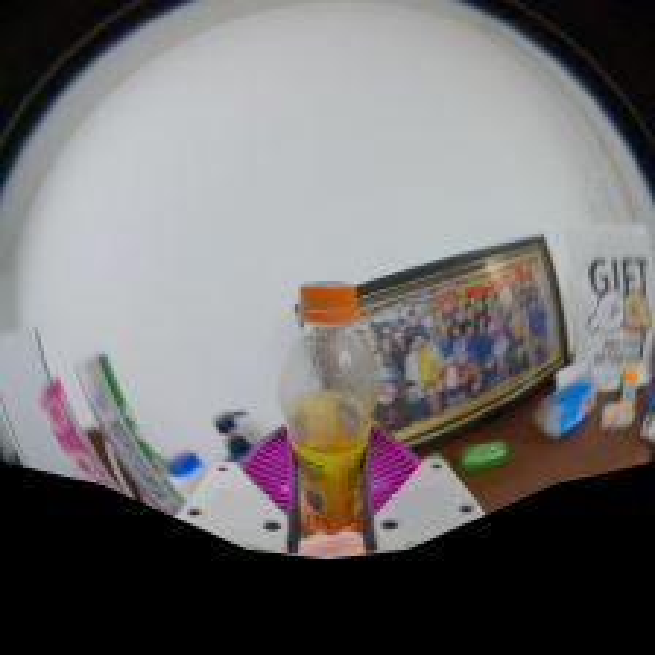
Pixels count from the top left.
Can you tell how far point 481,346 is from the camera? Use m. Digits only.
0.452
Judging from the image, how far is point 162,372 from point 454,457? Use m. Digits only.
0.687
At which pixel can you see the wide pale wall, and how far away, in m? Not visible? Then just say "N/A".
264,176, 0.474 m
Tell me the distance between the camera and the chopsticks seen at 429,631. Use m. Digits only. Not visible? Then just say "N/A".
N/A
